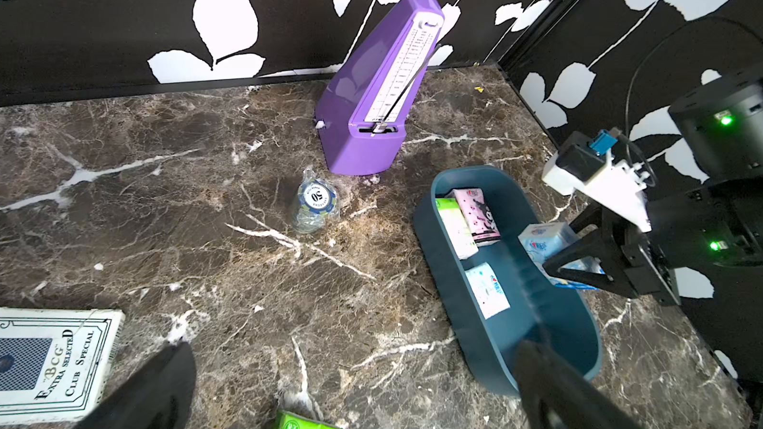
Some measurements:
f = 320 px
Relative to the camera, the card deck located at (14, 367) sits at a depth of 21.2 cm.
The side of the gripper that the card deck located at (14, 367) is on is the left.
In the tool frame, the up-or-down offset from the tool line to the card deck located at (14, 367) is 11.2 cm down.
